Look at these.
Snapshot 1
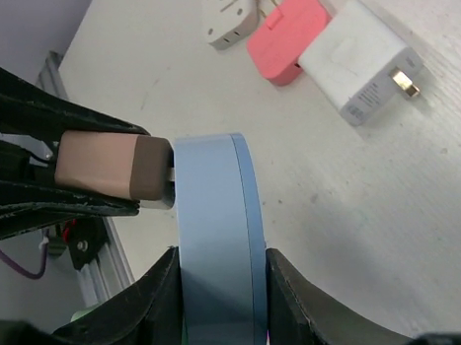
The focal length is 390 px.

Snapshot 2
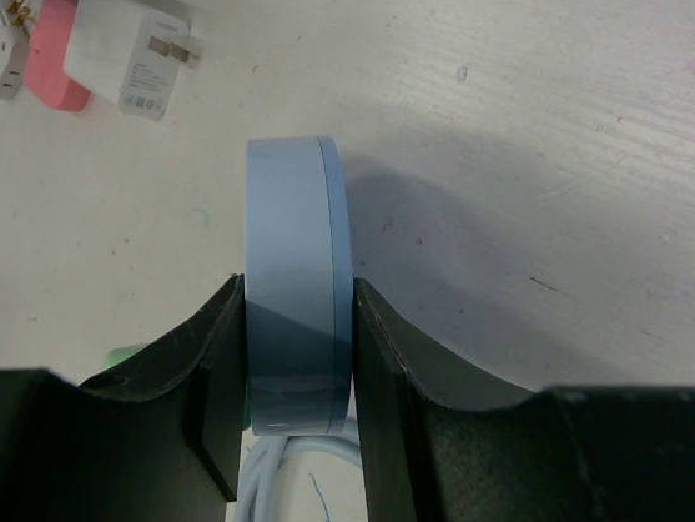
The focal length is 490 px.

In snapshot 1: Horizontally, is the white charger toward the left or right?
right
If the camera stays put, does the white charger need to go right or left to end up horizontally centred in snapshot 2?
right
